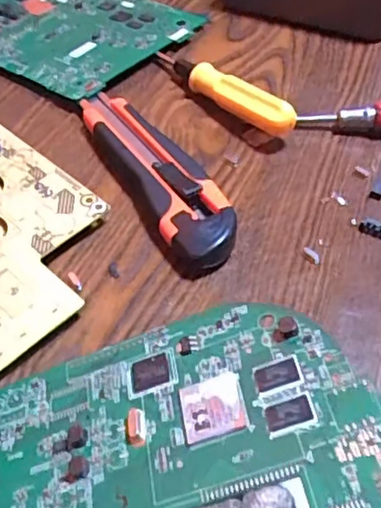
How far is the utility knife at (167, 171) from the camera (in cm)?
34.7
